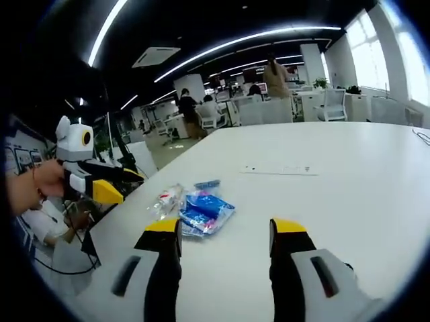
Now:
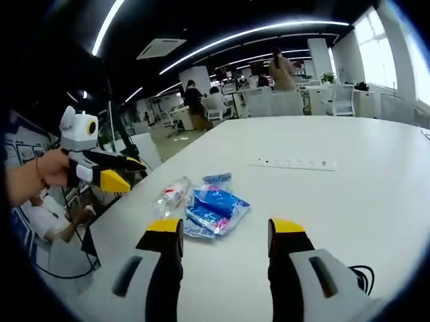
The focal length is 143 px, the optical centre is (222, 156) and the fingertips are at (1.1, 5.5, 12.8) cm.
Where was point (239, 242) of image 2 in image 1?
[228, 241]
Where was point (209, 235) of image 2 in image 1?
[199, 234]
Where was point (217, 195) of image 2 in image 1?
[206, 199]
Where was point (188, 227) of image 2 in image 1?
[182, 228]
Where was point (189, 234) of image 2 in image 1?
[182, 233]
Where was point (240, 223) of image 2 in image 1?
[226, 223]
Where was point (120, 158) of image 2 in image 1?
[117, 169]
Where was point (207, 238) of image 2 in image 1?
[197, 237]
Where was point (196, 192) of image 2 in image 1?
[188, 197]
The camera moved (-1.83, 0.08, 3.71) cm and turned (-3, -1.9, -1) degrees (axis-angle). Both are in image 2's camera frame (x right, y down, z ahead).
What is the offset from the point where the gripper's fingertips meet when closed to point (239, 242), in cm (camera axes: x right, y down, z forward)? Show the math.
Match in image 1: (228, 241)
Lens distortion: large, but it mostly cancels out here
With the camera's turn undone = (228, 241) rotated by (3, 1.9, 1) degrees = (231, 231)
Shift in y = 231 - 242 = -11 px
Pixels from centre = 231 - 156 = 75 px
Depth = (focal length * move down - pixels from centre * move ahead) / shift = (143 * 0.08 - 75 * 3.71) / (-11) = (11.44 - 278.25) / (-11) = -266.81 / (-11) = 24.3 cm
Right of the camera ≈ 3.3 cm
Down from the camera ≈ 17.0 cm
Offset = (right, down, depth) - fingertips = (3.3, 17.0, 24.3) - (1.1, 5.5, 12.8) = (2.2, 11.5, 11.5) cm
Between the fingers? no
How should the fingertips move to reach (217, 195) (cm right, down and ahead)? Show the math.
Match in image 1: (206, 199)
Lens distortion: small
With the camera's turn undone = (206, 199) rotated by (3, 1.9, 1) degrees = (210, 191)
Shift in x = 210 - 217 = -7 px, too small to triangulate
Estimated depth ≈ 35.0 cm
Right of the camera ≈ -1.3 cm
Down from the camera ≈ 9.8 cm
Offset = (right, down, depth) - fingertips = (-1.3, 9.8, 35.0) - (1.1, 5.5, 12.8) = (-2.4, 4.3, 22.2) cm
Between the fingers? no
